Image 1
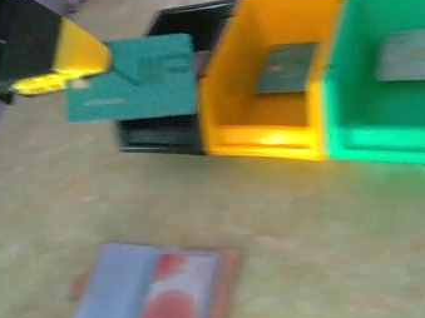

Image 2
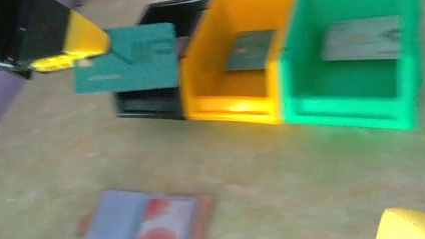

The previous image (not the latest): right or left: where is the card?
Left

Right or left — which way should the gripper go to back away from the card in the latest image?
Right

